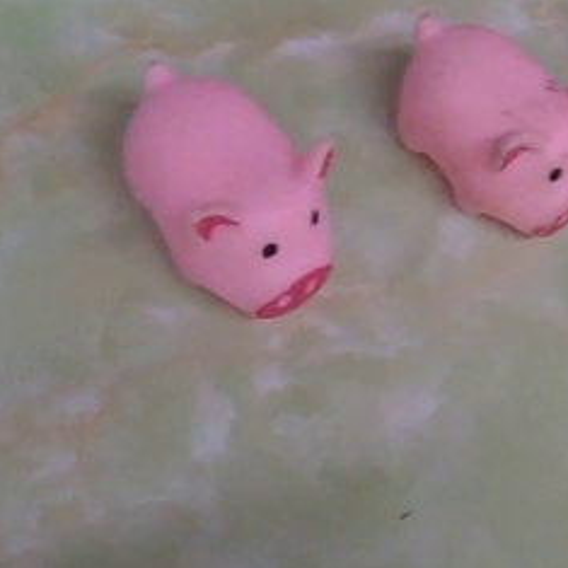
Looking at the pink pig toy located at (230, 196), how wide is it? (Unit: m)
0.043 m.
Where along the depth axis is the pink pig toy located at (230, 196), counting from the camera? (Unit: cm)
16.8 cm.
